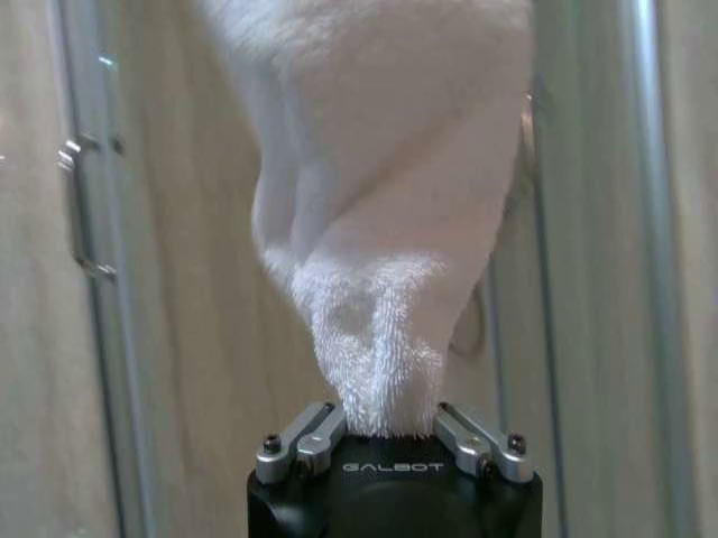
Prompt: Where along the depth axis is the spot at pixel (600, 165), counting from the camera?
A: 47.0cm B: 70.4cm C: 31.4cm D: 105.3cm
Response: B

Prompt: How far away does the spot at pixel (172, 22) sit from the point where this was shot?
A: 98.6cm B: 150.4cm
Response: A

Prompt: What's the camera's distance to the spot at pixel (71, 170)?
A: 50.4cm B: 85.4cm
Response: A

Prompt: farther from camera: the spot at pixel (171, 27) or the spot at pixel (48, 38)?
A: the spot at pixel (171, 27) B: the spot at pixel (48, 38)
Response: A

